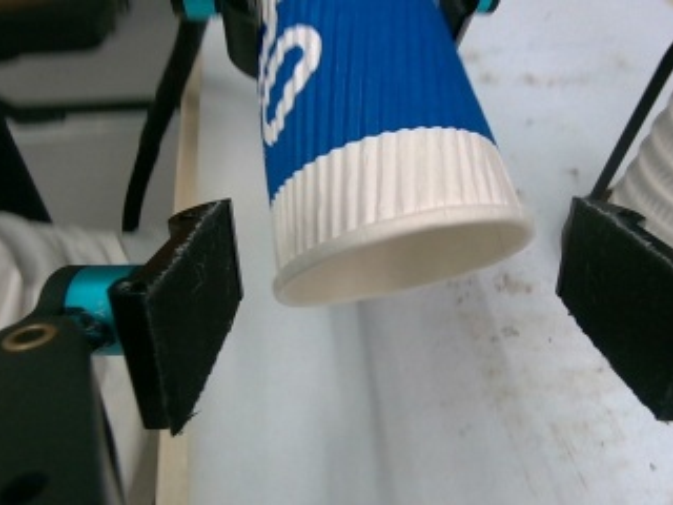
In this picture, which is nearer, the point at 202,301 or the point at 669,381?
the point at 669,381

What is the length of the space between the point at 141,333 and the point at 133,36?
76.72 inches

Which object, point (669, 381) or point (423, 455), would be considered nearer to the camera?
point (669, 381)

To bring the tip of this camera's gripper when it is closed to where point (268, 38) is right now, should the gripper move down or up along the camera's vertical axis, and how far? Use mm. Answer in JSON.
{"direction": "up", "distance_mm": 63}

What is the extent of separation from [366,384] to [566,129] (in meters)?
0.26

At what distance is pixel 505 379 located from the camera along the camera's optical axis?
0.22 meters

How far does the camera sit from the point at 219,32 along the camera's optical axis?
0.45m

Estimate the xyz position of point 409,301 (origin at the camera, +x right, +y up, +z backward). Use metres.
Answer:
(0.040, -0.027, -0.248)

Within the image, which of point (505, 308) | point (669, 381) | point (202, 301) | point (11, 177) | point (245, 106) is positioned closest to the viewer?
point (669, 381)

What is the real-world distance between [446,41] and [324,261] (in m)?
0.07

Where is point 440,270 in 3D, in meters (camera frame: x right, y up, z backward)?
(0.033, -0.006, -0.145)

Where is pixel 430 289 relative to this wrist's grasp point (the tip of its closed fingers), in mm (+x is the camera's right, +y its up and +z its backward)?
(37, -14, -141)

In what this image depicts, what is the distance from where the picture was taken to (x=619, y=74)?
1.286ft

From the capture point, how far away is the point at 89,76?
1518 mm

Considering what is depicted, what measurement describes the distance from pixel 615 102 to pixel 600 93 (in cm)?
1.5

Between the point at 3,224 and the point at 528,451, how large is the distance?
0.36 metres

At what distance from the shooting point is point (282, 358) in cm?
23.0

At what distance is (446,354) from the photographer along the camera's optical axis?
0.23 m

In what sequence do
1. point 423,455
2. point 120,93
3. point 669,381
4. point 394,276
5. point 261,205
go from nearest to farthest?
point 669,381 → point 394,276 → point 423,455 → point 261,205 → point 120,93

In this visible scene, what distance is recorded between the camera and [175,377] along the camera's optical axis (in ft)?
0.26

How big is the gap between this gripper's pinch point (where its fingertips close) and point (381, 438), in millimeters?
120

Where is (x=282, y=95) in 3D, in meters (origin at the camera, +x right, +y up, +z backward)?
(-0.013, 0.039, -0.114)

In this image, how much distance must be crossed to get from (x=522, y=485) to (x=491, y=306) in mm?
89

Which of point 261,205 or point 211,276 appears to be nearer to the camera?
point 211,276

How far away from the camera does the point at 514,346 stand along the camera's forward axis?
229mm

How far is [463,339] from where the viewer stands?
23.2 cm

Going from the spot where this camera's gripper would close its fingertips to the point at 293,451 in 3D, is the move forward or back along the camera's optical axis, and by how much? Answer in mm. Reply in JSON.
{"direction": "forward", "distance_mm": 90}
